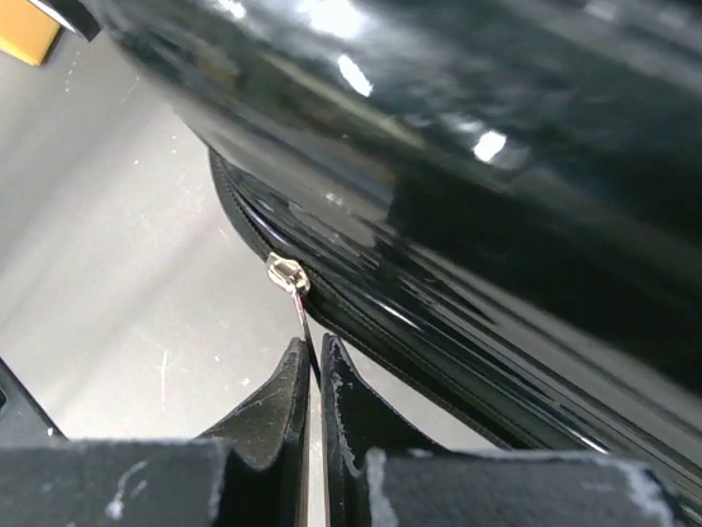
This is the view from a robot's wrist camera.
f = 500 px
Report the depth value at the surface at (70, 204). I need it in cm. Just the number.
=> 30.5
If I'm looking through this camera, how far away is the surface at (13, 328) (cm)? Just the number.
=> 29.9
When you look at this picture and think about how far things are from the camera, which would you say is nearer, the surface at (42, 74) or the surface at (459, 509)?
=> surface at (459, 509)
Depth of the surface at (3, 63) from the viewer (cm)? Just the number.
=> 33.2
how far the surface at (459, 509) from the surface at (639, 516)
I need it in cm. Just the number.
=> 1.2
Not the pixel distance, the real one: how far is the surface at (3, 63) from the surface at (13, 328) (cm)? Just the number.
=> 18.3
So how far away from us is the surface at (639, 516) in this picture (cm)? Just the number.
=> 3.2
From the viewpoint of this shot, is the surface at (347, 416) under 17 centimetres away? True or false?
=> True
